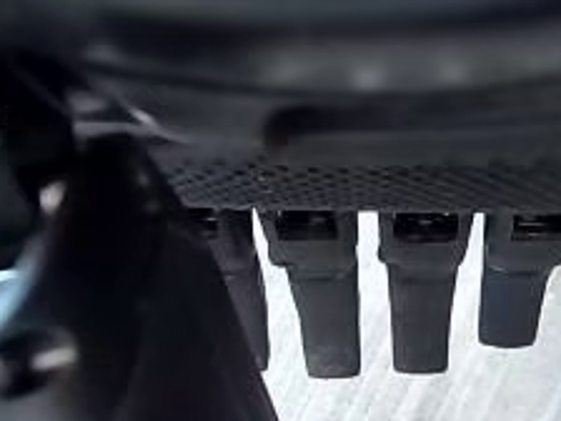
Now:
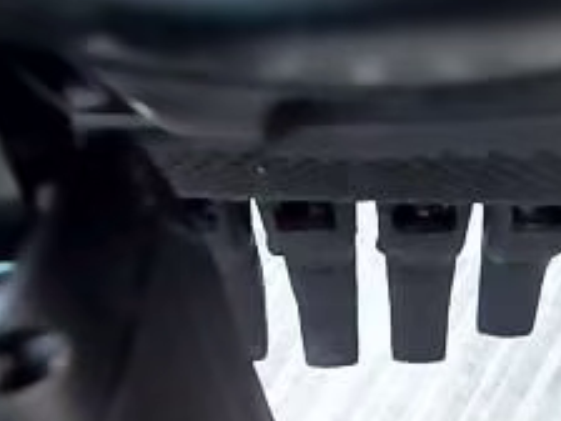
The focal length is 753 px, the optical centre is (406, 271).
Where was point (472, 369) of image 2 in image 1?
hidden
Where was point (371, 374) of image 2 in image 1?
hidden
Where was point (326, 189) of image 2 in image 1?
on the gripper
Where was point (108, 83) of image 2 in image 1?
on the gripper
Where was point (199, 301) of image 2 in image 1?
on the gripper
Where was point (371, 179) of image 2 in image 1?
on the gripper
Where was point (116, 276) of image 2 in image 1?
on the gripper
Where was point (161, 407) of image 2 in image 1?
on the gripper
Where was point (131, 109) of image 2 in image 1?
on the gripper
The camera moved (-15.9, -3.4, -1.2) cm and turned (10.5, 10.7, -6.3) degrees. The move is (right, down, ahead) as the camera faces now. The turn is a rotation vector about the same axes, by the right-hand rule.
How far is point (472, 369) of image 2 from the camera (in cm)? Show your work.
In image 1: hidden, so can't triangulate
Depth by eye ~ 68.3 cm
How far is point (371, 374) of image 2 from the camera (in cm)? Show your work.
In image 1: hidden, so can't triangulate
Depth by eye ~ 69.0 cm
